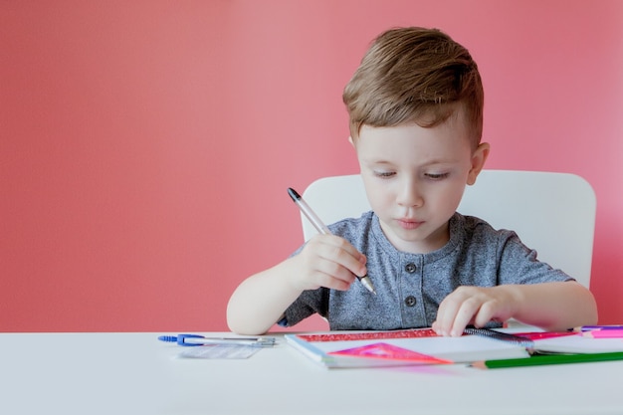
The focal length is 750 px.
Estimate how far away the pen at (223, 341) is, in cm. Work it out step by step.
Opposite edges: (158, 339), (275, 341)
Physical size parallel to the image plane: about 12.4 cm
Apparent size = sqrt((275 - 158)^2 + (341 - 339)^2) = 117 px
Distance = focal length * physical size / apparent size = 750 * 12.4 / 117 = 79.5 cm
